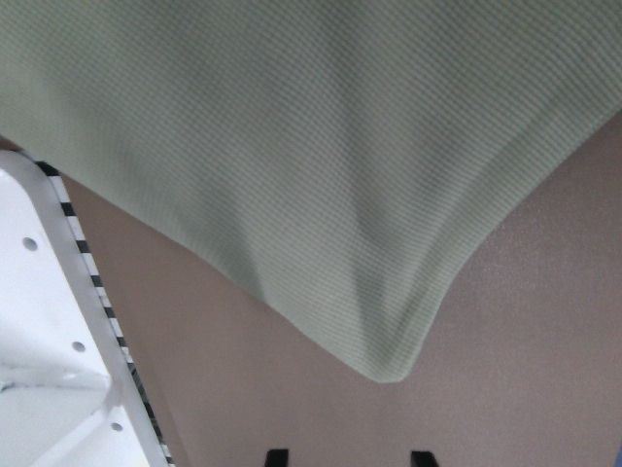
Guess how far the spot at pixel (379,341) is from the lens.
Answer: Roughly 19.2 cm.
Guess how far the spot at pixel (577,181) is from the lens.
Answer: Roughly 16.5 cm.
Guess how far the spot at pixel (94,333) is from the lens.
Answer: Roughly 22.0 cm.
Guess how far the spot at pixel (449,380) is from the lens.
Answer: Roughly 21.7 cm.
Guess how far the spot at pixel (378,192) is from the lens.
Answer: Roughly 16.5 cm.
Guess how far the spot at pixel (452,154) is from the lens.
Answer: Roughly 15.5 cm.
